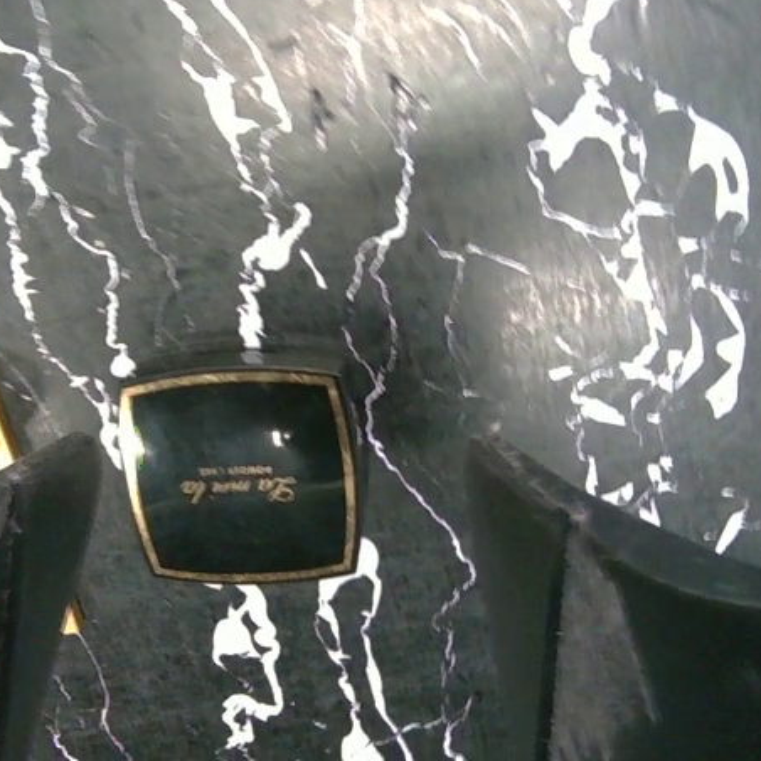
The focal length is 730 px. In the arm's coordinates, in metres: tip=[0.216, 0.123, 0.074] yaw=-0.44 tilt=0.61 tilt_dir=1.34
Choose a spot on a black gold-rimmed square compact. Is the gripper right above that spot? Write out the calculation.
Black gold-rimmed square compact: at (243, 445)
Spot straight below the gripper: (307, 385)
Gap right in the picture ≈ -0.017 m
Gap up in the picture ≈ -0.017 m
Picture right, in the arm's axes = (cos(yaw), sin(yaw)) = (cos(-0.44), sin(-0.44)) = (0.905, -0.426)
Picture up, in the arm's axes = (-sin(yaw), cos(yaw)) = (0.426, 0.905)
Move = gap right × picture right + gap up × picture up = -0.017 × (0.905, -0.426) + (-0.017) × (0.426, 0.905) = (-0.023, -0.008) m
Target = tip + move = (0.216, 0.123) + (-0.023, -0.008) = (0.193, 0.115) m
Length of the move = √((-0.023)² + (-0.008)²) = 0.024 m
Lined up (within 0.02 m)? 0.024 ≥ 0.02, so no
